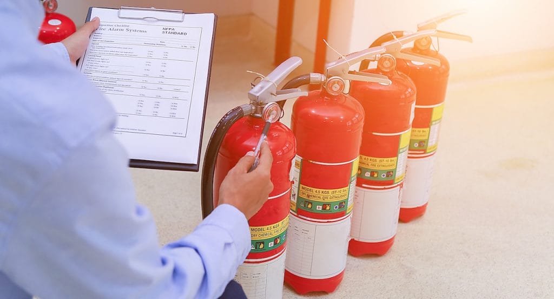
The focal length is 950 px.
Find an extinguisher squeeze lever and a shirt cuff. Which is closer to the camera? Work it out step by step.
Extinguisher squeeze lever: at (353, 59), depth ≈ 186.6 cm
Shirt cuff: at (232, 226), depth ≈ 143.7 cm
Comparison: 143.7 < 186.6
Closer: shirt cuff
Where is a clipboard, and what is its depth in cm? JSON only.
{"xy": [176, 19], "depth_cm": 175.6}
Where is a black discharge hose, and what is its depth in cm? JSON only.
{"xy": [213, 156], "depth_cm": 167.1}
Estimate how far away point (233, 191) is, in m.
1.502
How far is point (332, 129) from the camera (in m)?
1.804
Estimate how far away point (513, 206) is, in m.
2.356
